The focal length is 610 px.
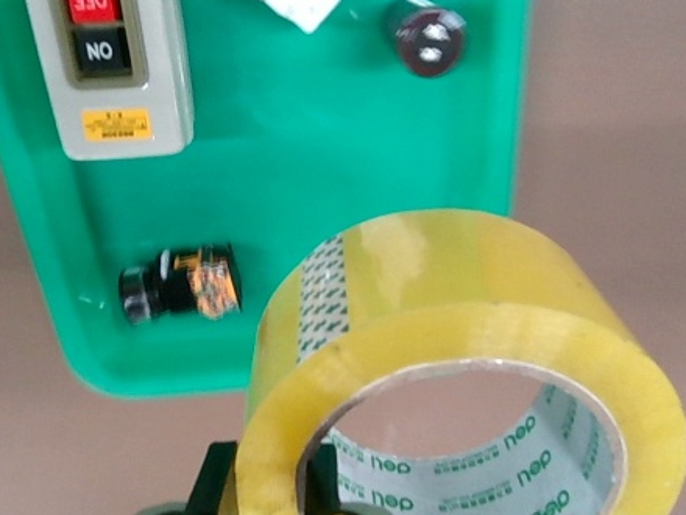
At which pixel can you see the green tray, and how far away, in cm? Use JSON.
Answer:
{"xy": [275, 180], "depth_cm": 34.4}

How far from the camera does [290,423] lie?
0.133 meters

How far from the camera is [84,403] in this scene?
41.3cm

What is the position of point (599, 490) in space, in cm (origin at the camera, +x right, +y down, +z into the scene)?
(6.3, 5.8, 15.3)

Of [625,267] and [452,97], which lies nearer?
[452,97]

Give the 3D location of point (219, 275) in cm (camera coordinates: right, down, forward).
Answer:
(-7.1, 1.0, 34.2)

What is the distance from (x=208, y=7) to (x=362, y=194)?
131 mm

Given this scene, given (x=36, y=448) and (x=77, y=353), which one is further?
(x=36, y=448)

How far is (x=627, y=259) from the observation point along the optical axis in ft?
1.292

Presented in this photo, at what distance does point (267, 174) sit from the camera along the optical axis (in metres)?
0.341

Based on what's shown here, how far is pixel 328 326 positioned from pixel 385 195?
234 mm

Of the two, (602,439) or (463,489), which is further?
(463,489)

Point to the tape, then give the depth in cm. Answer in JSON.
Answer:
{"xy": [462, 367], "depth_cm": 12.7}

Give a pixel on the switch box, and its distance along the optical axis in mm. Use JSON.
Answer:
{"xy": [103, 39], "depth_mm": 248}

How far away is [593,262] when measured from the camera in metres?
0.392

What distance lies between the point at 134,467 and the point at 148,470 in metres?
0.011

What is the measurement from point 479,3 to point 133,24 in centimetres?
16.3

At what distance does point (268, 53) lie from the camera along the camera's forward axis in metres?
0.308

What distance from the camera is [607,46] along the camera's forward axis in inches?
12.78

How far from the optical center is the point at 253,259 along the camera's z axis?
14.50 inches
